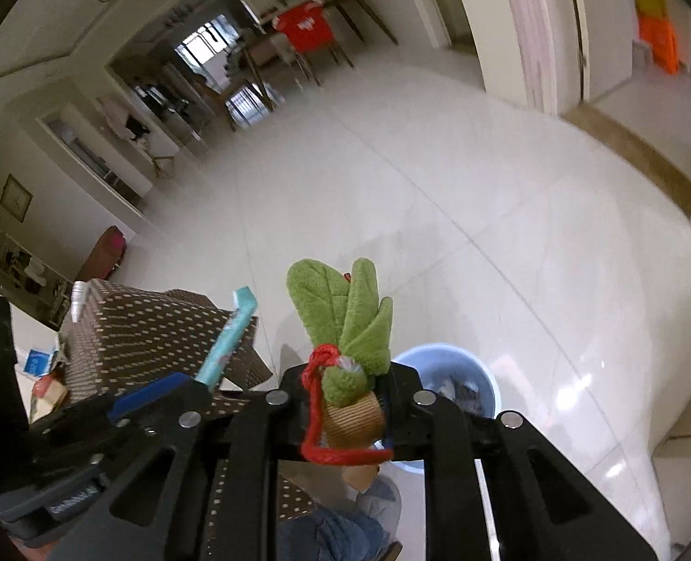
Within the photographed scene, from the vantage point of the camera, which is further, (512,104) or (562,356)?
(512,104)

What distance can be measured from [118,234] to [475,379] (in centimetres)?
360.6

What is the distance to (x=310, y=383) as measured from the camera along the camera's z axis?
8.7cm

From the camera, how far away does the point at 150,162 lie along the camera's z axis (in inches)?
136.87

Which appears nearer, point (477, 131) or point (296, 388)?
point (296, 388)

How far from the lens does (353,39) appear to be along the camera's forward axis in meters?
2.691

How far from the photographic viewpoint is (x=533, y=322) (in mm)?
683

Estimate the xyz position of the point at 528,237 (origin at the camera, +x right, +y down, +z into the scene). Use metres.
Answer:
(0.600, -0.138, 0.798)

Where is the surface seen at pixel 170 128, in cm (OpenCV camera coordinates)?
(-288.1, -245.3, 355.7)

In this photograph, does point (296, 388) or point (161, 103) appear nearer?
point (296, 388)

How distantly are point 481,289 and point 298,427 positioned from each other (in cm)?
84.3

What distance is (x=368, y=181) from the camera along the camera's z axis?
4.079 feet

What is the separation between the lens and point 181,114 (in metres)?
3.660

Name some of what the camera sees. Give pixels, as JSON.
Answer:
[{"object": "green plush plant", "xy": [349, 320]}]

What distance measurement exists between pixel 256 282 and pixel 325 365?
1.231 metres

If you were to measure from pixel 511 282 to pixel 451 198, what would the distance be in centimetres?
41.0

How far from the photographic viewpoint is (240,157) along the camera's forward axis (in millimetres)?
2092

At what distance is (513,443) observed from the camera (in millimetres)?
59
